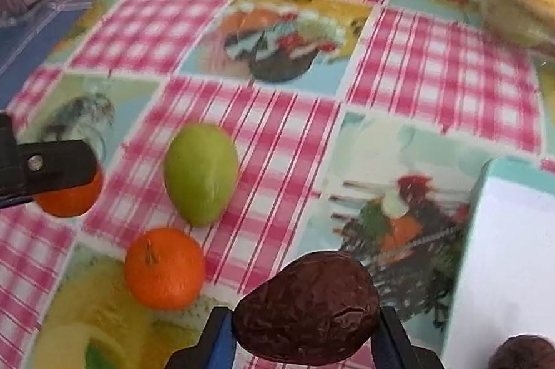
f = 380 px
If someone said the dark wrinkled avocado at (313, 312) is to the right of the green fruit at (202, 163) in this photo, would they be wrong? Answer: No.
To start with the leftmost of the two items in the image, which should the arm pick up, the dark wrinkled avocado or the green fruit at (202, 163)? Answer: The green fruit.
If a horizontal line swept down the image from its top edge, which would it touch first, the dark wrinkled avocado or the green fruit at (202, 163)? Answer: The green fruit.
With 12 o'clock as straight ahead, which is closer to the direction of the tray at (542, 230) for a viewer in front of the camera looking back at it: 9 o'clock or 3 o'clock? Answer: 9 o'clock.
